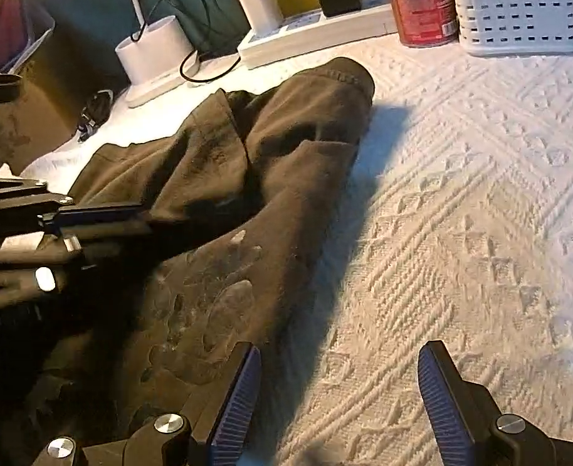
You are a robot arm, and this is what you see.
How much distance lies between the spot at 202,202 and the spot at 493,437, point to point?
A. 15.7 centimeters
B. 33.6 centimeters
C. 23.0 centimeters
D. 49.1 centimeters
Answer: A
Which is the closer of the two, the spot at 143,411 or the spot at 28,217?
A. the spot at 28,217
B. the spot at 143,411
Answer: B
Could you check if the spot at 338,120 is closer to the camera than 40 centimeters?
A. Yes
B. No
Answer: A
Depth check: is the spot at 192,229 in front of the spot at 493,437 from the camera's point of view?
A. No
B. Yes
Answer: A
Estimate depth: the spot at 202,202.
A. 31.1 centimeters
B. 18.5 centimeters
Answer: B
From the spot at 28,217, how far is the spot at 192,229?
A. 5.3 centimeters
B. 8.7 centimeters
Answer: B
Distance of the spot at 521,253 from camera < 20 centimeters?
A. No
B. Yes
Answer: B
